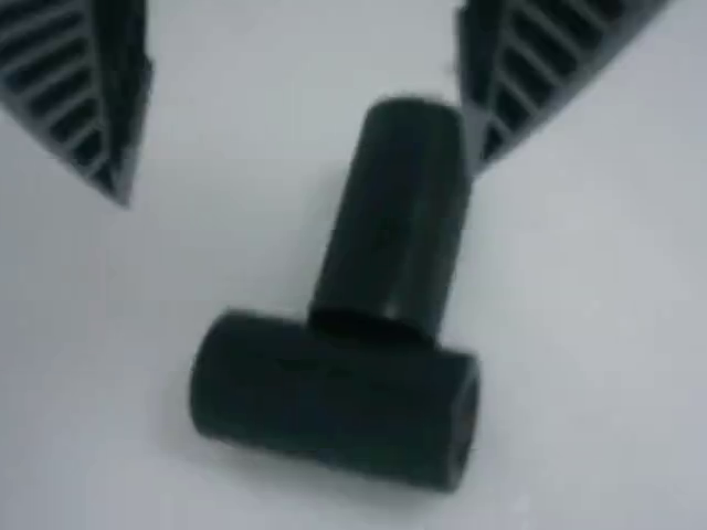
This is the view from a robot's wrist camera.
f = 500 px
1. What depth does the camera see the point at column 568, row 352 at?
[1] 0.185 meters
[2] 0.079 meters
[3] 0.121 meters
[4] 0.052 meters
1
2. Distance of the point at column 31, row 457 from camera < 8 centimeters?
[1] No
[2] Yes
1
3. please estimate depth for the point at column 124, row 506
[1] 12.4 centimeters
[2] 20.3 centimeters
2
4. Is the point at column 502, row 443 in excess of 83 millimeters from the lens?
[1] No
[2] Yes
2
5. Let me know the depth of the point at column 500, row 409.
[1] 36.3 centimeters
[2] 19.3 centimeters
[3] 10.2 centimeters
2
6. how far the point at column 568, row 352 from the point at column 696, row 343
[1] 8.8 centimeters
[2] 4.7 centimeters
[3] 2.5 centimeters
2
